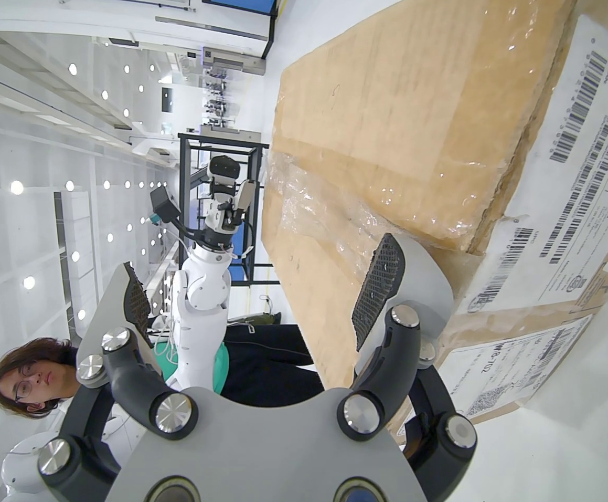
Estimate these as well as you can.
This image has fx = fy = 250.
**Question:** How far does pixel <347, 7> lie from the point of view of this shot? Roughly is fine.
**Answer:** 6 ft

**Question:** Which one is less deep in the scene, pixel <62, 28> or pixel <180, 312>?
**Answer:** pixel <180, 312>

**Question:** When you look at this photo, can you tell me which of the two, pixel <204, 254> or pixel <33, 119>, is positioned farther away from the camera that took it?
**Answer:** pixel <33, 119>

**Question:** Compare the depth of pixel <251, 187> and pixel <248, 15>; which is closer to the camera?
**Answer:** pixel <251, 187>

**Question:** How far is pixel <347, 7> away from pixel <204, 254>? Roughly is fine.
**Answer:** 7 ft

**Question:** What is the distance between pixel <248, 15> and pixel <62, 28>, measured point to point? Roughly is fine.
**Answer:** 8 ft

